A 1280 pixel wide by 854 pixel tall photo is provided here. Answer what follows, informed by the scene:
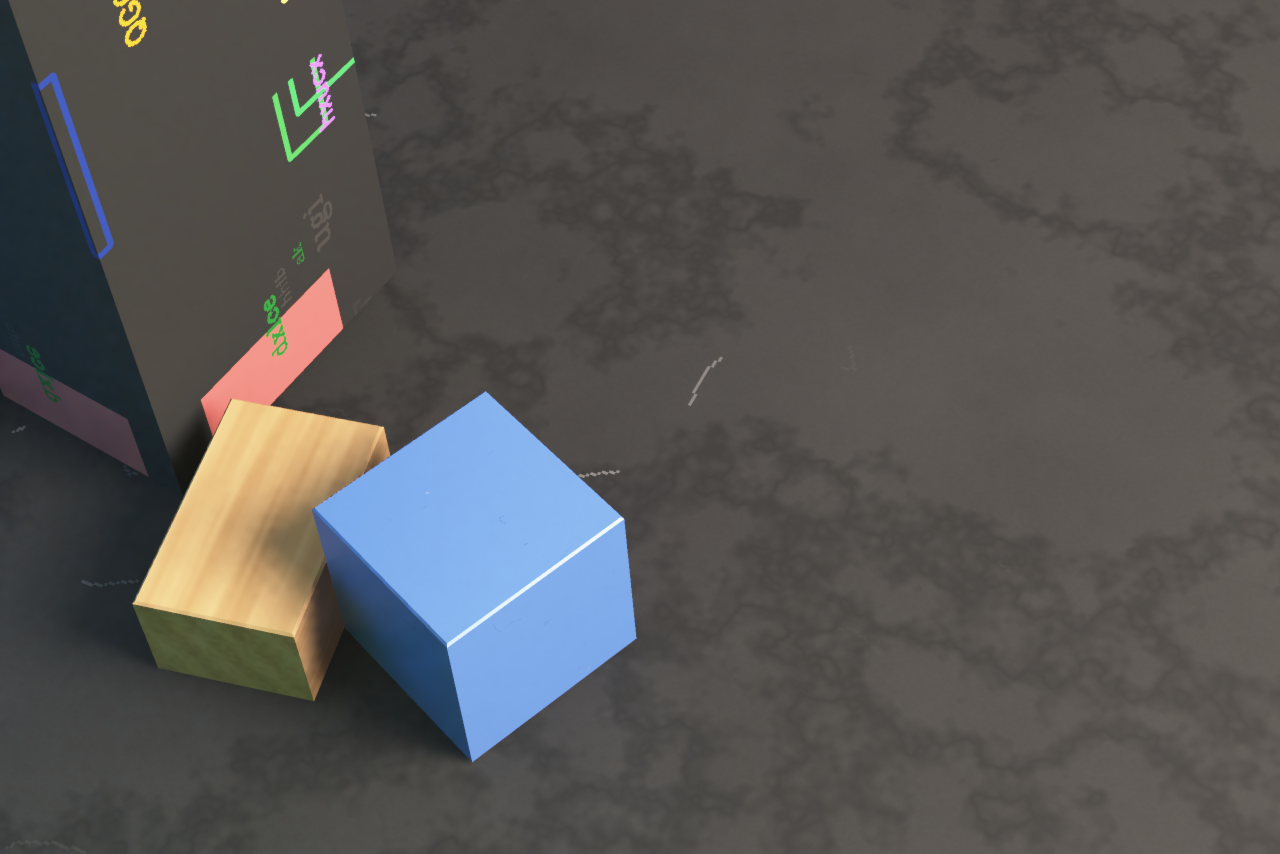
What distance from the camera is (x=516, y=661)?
43.7 cm

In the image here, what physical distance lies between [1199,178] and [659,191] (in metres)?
0.12

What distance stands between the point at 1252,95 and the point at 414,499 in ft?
0.77

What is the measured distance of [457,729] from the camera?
1.455 feet

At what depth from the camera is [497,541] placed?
0.43 metres

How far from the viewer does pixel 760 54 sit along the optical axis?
22.28 inches

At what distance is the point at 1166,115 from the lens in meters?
0.55

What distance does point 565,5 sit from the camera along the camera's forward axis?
1.905 ft

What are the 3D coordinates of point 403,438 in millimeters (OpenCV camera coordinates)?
(-51, 2, 499)

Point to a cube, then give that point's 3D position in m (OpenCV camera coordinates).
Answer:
(479, 573), at (-0.029, 0.027, 0.426)

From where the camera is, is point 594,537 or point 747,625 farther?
point 747,625

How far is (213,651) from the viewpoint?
454 mm

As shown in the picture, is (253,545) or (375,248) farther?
(375,248)

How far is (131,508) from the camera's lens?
0.49 meters

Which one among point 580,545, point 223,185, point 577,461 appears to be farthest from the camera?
point 577,461

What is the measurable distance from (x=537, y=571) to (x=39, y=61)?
12.5 centimetres

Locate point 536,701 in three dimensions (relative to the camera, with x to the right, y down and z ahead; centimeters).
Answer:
(-2.0, 5.3, 45.2)

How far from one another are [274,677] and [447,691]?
4.2 centimetres
